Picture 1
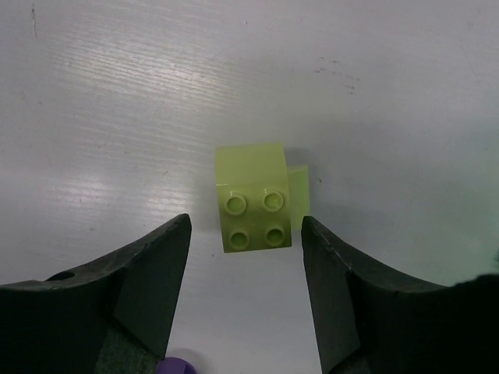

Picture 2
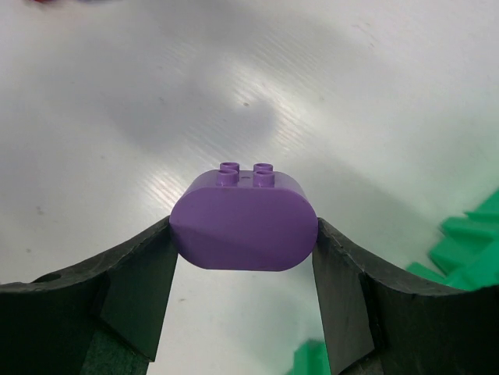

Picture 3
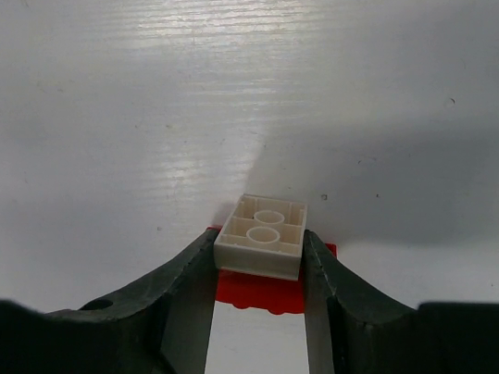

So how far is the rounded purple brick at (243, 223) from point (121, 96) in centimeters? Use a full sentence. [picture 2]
As the crow flies, the rounded purple brick at (243, 223) to point (121, 96) is 22.4 cm.
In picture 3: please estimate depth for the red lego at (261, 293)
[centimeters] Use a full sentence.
Along the camera's viewing axis, the red lego at (261, 293) is 14.4 cm out.
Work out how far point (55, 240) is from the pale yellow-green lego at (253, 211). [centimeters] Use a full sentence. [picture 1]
Point (55, 240) and the pale yellow-green lego at (253, 211) are 14.1 cm apart.
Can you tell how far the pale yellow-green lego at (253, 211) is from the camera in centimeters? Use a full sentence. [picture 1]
The camera is separated from the pale yellow-green lego at (253, 211) by 13.4 cm.
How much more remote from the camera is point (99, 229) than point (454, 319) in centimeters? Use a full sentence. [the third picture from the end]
Relative to the camera, point (99, 229) is deeper than point (454, 319) by 15.4 cm.
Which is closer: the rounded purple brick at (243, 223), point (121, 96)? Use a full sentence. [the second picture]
Between the rounded purple brick at (243, 223) and point (121, 96), the one closer to the camera is the rounded purple brick at (243, 223).
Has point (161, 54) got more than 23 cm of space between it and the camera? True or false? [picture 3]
false
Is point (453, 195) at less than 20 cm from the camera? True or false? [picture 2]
false
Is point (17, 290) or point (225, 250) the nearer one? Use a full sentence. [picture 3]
Of point (225, 250) and point (17, 290), the one nearer the lens is point (225, 250).
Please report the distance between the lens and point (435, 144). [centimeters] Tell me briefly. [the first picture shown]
Point (435, 144) is at a depth of 18.7 cm.
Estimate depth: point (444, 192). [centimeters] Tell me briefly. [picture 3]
Measured from the camera, point (444, 192) is 14.2 cm away.
